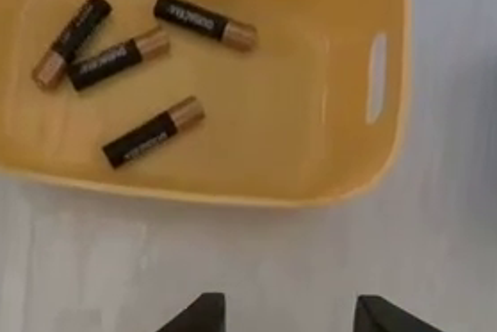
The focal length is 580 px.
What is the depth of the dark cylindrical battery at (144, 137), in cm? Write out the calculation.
True size: about 4.2 cm
Edge pixels: (109, 158), (200, 105)
Size in the image = sqrt((200 - 109)^2 + (158 - 105)^2) = 105 px
Depth = focal length * true size / size in the image = 580 * 4.2 / 105 = 23.2 cm
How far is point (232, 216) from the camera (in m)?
0.24
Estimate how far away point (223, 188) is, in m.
0.23
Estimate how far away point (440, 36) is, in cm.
25.8
